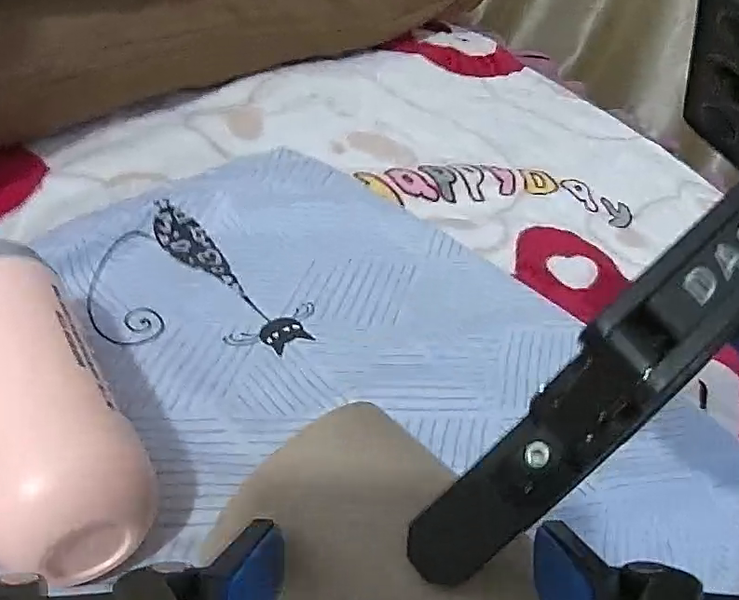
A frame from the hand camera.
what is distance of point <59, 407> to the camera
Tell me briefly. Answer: Estimated at 18.5 cm.
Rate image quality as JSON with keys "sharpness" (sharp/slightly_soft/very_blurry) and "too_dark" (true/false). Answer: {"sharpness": "slightly_soft", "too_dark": false}
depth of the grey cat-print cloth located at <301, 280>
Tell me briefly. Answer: Looks like 33.5 cm.
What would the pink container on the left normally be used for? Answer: It looks like a bottle, normally used to hold a liquid such as lotion or shampoo.
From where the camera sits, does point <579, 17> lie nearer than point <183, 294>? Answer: no
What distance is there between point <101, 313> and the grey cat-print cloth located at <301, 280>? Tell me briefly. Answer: Roughly 9.7 cm.
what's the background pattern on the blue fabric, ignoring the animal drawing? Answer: patches of thin hatched lines
